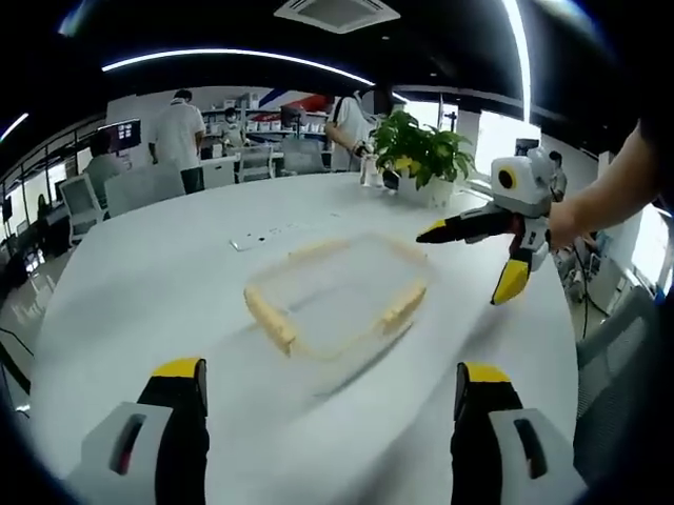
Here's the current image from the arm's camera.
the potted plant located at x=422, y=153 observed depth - 608mm
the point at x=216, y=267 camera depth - 318mm
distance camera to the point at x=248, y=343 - 205mm
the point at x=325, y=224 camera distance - 497mm
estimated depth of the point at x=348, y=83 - 4223mm
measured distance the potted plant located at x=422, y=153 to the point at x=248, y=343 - 690mm
